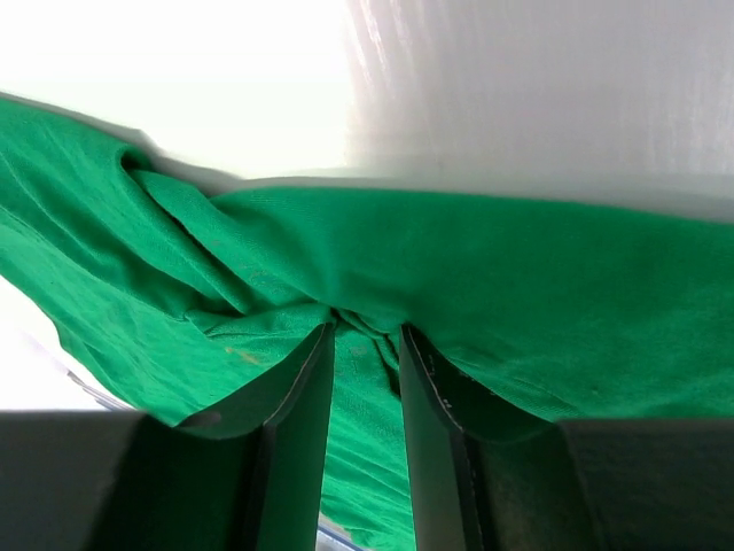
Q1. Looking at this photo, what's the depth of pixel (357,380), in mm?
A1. The depth is 181 mm.

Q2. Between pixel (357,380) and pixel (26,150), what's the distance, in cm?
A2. Best guess: 17 cm.

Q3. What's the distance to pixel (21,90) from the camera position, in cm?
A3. That's 18 cm.

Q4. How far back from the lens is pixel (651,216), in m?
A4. Pixel (651,216) sits about 0.09 m away.

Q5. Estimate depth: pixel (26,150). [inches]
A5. It's about 7 in away.

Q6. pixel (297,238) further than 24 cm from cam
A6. no

